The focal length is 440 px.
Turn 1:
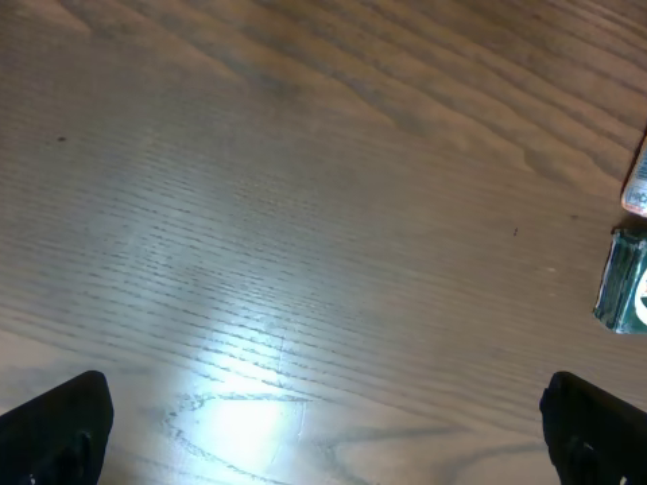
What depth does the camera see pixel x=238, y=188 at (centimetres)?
24.6 cm
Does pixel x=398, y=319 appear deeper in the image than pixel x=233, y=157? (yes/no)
yes
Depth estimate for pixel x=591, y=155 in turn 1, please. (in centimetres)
25.9 cm
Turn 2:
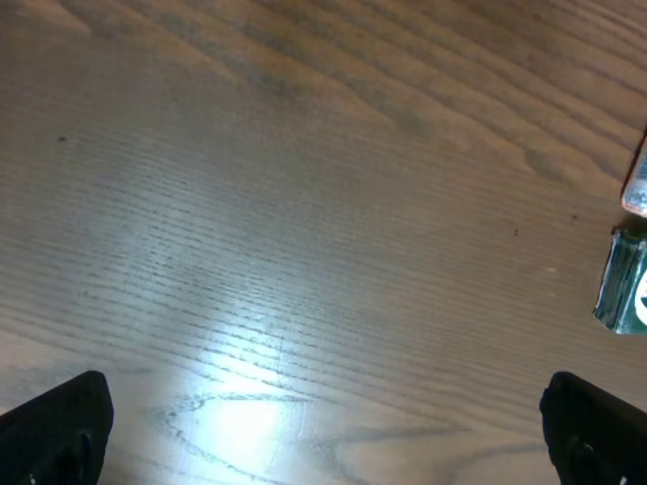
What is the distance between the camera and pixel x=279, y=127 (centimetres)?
23.8 cm
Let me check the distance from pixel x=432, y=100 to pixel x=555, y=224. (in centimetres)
11.2 cm
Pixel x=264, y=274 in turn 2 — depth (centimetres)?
26.3 cm
